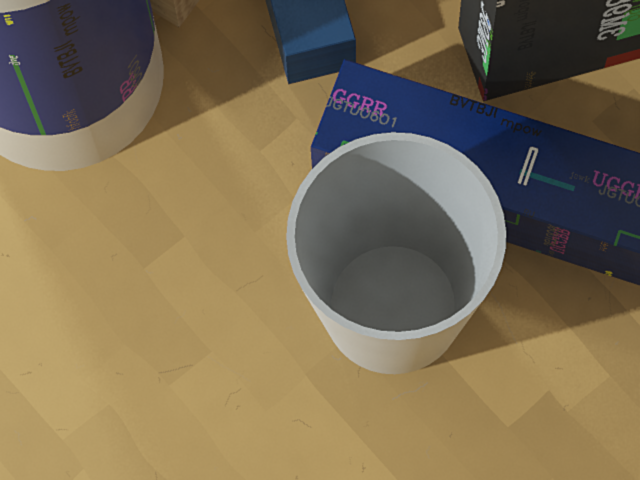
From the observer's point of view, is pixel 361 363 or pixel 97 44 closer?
pixel 97 44

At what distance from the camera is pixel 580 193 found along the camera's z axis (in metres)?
0.809

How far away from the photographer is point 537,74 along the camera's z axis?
852 mm

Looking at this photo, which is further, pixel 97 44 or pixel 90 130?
pixel 90 130

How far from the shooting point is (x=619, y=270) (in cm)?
82.7

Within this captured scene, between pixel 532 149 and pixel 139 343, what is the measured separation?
0.178 meters

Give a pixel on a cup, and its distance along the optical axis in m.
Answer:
[395,247], 0.839 m

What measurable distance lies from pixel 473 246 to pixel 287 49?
0.398ft

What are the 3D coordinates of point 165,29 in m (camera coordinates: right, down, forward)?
(-0.067, -0.091, 0.878)

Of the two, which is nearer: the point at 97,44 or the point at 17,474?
the point at 97,44

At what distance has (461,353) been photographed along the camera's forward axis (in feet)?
2.718

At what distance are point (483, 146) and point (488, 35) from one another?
4.5cm

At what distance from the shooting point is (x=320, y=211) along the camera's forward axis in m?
0.779

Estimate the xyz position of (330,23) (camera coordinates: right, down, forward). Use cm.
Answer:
(0.4, -9.0, 84.4)

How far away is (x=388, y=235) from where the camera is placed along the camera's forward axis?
0.831 m

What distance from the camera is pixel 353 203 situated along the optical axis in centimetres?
79.7

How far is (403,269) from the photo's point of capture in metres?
0.836

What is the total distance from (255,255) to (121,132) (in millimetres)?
76
